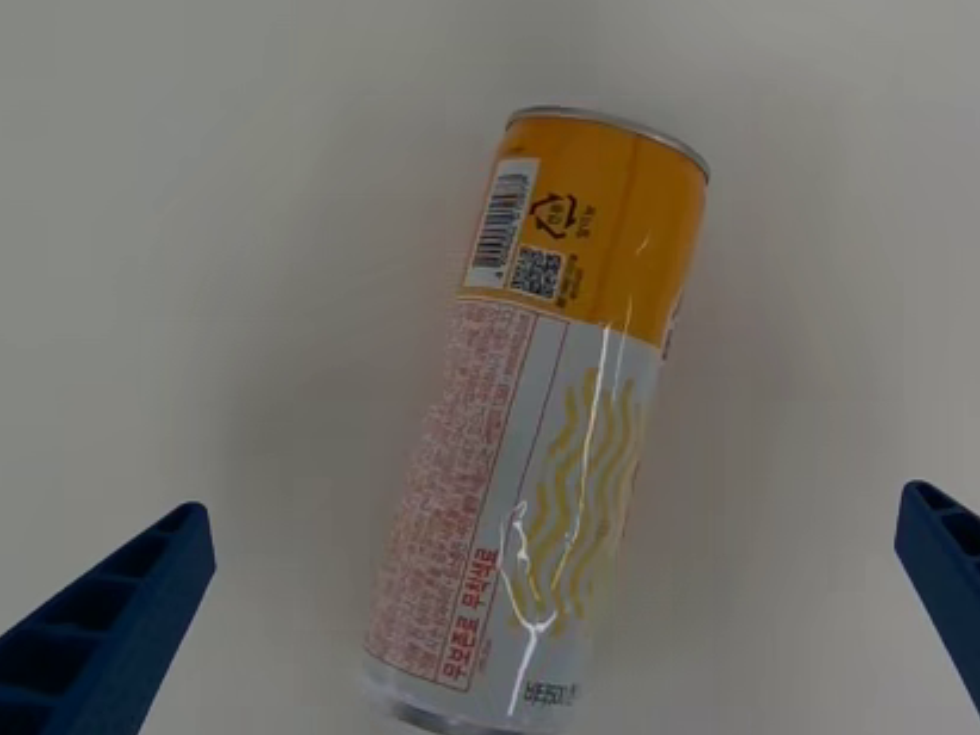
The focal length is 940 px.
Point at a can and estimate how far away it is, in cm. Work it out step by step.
Location: (549, 416)
Edge pixels: (450, 733), (620, 122)
Size in pixels = √((620 − 450)² + (733 − 122)²) = 634 px
Actual size ≈ 13.1 cm
Distance from the camera = focal length × actual size ÷ size in pixels = 940 × 13.1 ÷ 634 = 19.4 cm
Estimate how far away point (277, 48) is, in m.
0.265
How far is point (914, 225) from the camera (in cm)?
25.6
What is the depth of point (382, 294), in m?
0.251
